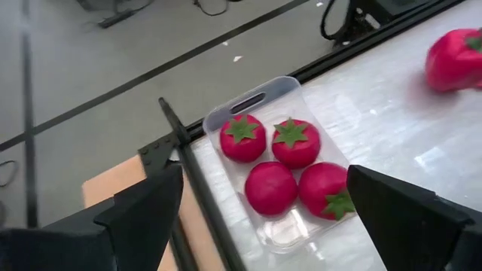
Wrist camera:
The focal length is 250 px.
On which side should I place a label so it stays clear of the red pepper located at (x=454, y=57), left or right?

left

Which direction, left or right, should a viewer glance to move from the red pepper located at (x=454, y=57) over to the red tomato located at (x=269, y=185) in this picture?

left

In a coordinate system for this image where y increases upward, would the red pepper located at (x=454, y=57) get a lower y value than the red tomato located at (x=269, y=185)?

no

